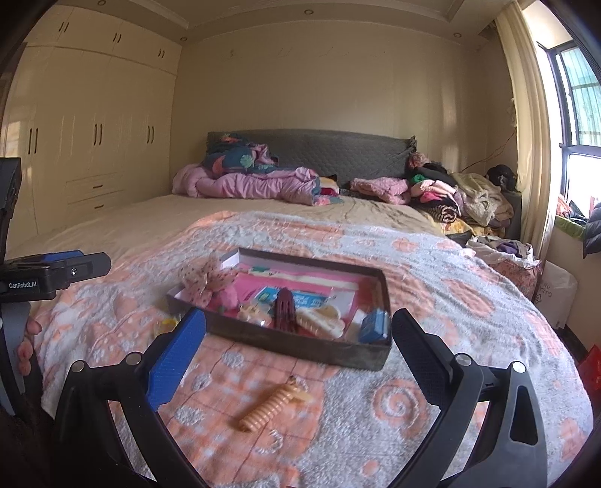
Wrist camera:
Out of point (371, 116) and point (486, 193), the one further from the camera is point (371, 116).
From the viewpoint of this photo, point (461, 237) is 1.3m away.
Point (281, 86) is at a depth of 2.1m.
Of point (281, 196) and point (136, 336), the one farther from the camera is point (281, 196).
